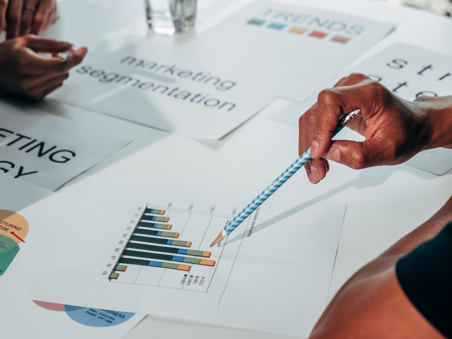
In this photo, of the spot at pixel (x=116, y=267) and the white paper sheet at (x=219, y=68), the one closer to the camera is the spot at pixel (x=116, y=267).
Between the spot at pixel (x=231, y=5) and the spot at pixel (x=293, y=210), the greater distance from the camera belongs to the spot at pixel (x=231, y=5).
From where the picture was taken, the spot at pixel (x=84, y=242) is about 41.8 cm away.
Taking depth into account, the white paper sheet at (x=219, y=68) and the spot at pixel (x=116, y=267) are 24.8 cm apart.
